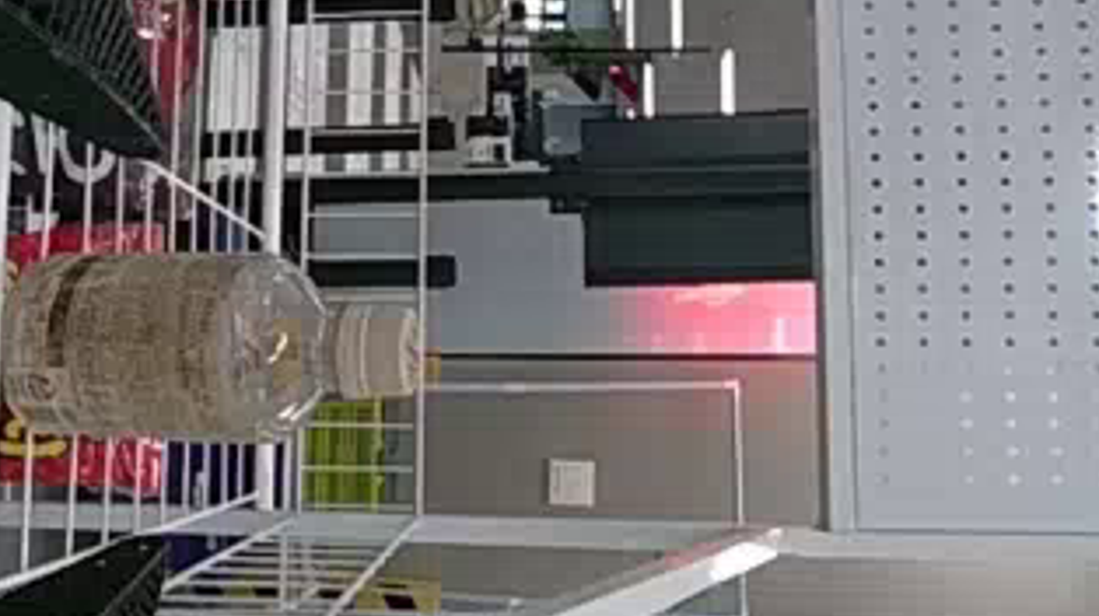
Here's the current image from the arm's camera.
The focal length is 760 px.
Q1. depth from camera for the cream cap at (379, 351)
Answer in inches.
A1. 9.3

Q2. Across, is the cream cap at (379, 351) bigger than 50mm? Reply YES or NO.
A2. NO

